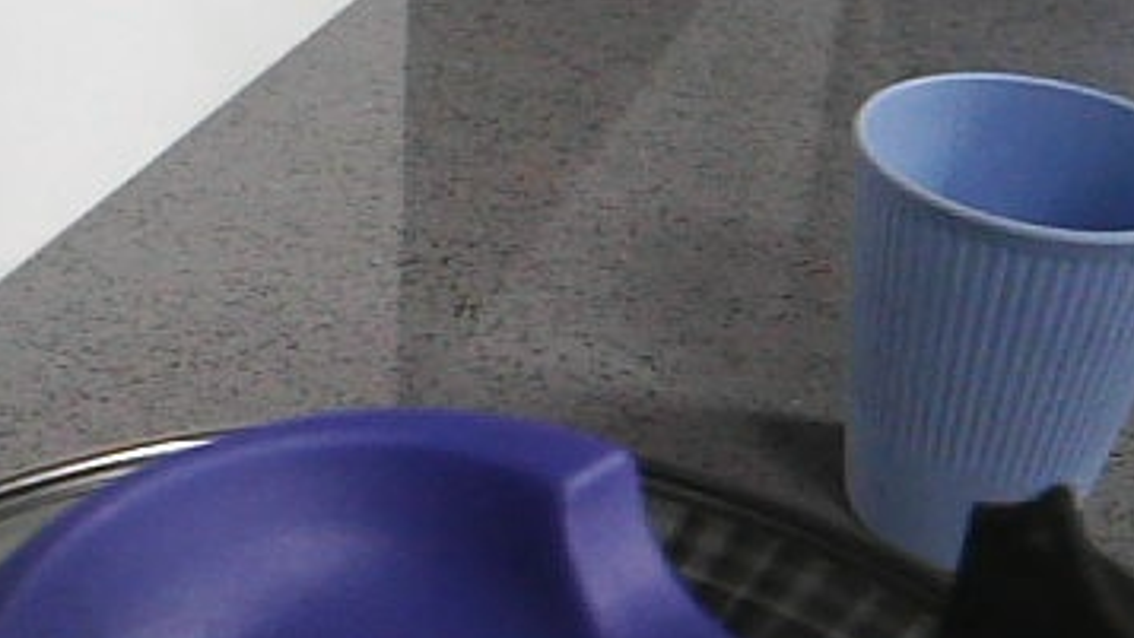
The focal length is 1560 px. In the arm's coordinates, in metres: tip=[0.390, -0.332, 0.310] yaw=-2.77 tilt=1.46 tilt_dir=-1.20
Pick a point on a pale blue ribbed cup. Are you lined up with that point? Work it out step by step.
Pale blue ribbed cup: at (960, 341)
Where the gripper would land if it went straight down: (444, 604)
Offset right in the image ≈ 0.122 m
Offset up in the image ≈ 0.208 m
Image right, in the arm's axes = (cos(yaw), sin(yaw)) = (cos(-2.77), sin(-2.77)) = (-0.932, -0.363)
Image up, in the arm's axes = (-sin(yaw), cos(yaw)) = (0.363, -0.932)
Move = offset right × image right + offset up × image up = 0.122 × (-0.932, -0.363) + 0.208 × (0.363, -0.932) = (-0.038, -0.238) m
New position = tip + move = (0.390, -0.332) + (-0.038, -0.238) = (0.352, -0.570) m
Distance to move = √((-0.038)² + (-0.238)²) = 0.241 m
Lined up (within 0.02 m)? 0.241 ≥ 0.02, so no
